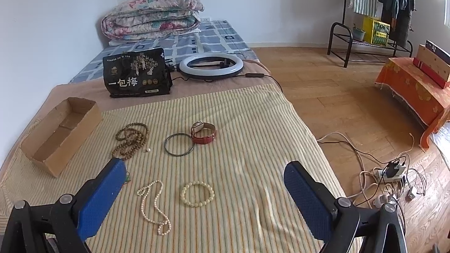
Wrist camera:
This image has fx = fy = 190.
In reality, the black snack bag is 0.155 m wide.
Of the black snack bag and the red watch, the camera is farther from the black snack bag.
The Euclidean distance from the black snack bag @ column 137, row 75 to the red watch @ column 203, row 133 measures 0.316 m.
